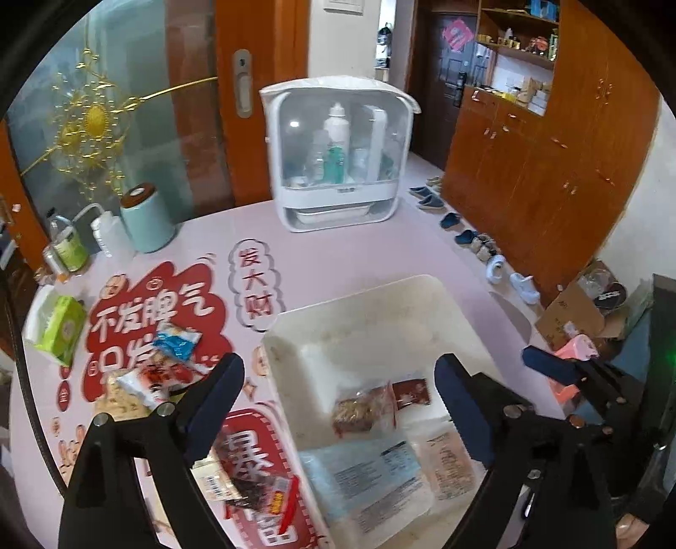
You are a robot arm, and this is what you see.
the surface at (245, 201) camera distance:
61.3 cm
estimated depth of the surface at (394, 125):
40.2 cm
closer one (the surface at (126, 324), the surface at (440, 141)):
the surface at (126, 324)
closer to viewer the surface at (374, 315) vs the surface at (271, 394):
the surface at (271, 394)
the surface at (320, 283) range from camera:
44.3 cm
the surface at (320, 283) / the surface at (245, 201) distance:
34.1 cm
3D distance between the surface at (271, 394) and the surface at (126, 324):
30.9 cm
